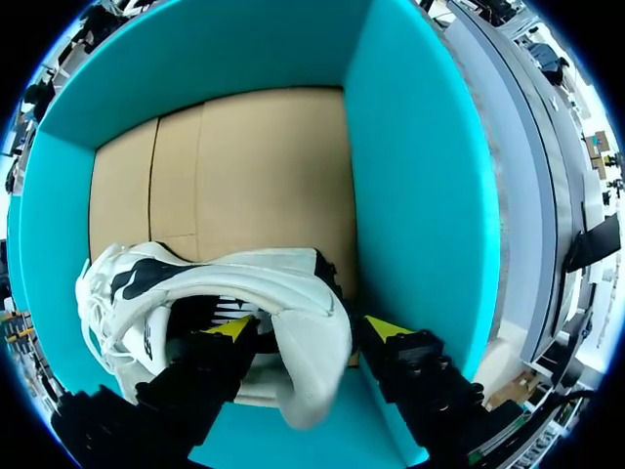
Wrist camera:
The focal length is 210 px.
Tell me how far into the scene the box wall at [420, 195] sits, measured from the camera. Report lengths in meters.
Approximately 0.077 m.
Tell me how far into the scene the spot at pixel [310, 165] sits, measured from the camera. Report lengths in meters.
Approximately 0.171 m.
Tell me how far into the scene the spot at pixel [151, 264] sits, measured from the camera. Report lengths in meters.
Approximately 0.119 m.
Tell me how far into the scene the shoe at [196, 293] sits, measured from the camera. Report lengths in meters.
Approximately 0.085 m.
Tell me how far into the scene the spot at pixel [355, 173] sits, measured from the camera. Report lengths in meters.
Approximately 0.164 m.
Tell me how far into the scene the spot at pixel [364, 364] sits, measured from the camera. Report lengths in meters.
Approximately 0.159 m.
